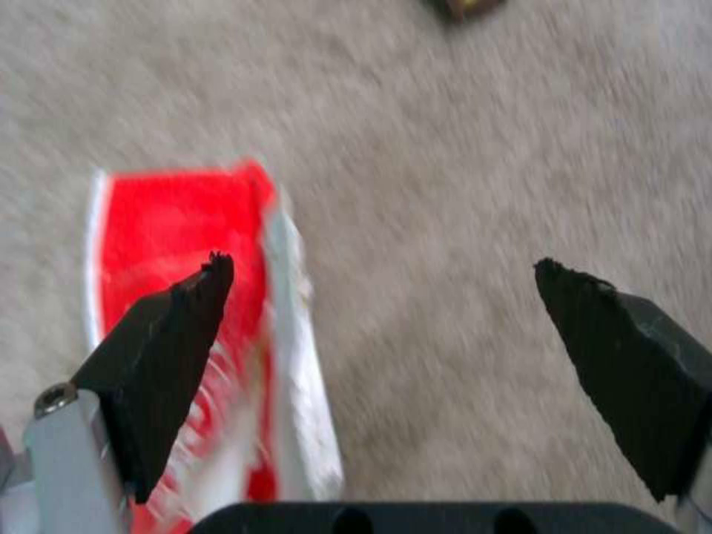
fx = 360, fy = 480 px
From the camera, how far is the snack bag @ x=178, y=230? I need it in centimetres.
13.7 centimetres
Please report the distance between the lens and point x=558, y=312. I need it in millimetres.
112 millimetres
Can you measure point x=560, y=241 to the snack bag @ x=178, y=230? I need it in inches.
7.6 inches
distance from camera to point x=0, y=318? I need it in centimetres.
14.6 centimetres
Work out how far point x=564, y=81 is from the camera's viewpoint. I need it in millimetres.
235 millimetres
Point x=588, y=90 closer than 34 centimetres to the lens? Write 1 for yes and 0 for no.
1
